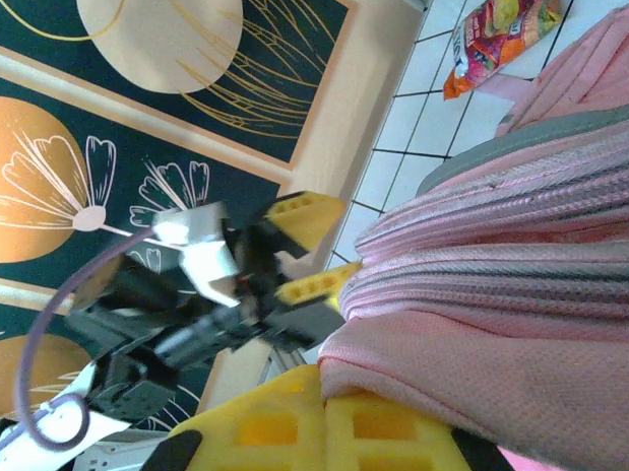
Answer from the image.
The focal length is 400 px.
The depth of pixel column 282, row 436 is 7 centimeters.
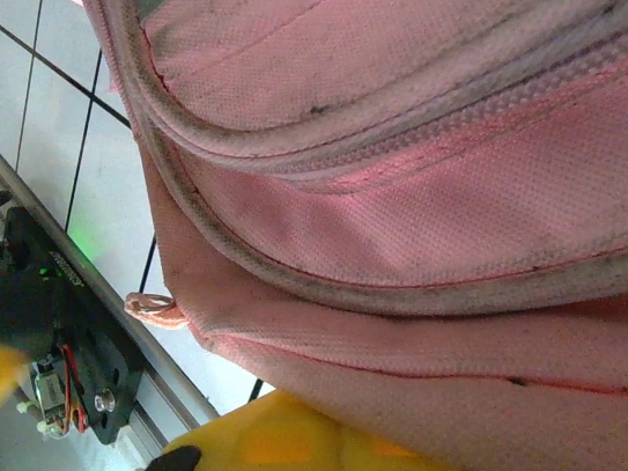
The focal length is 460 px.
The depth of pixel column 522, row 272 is 7 centimeters.
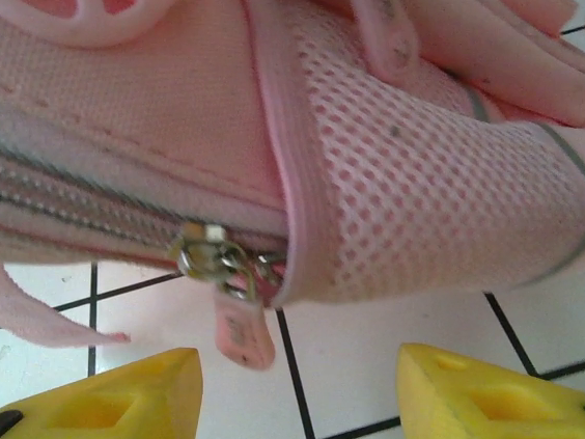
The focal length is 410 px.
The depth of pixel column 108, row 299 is 23 centimeters.
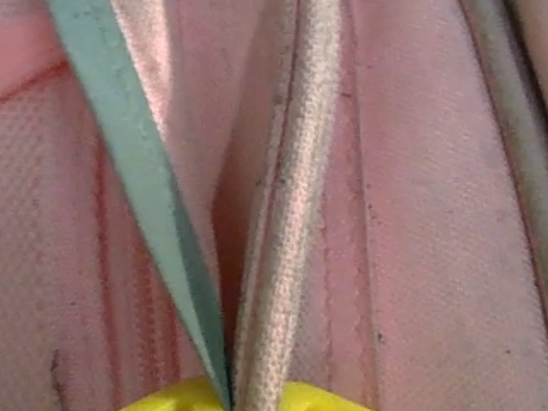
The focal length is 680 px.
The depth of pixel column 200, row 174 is 11 centimeters.
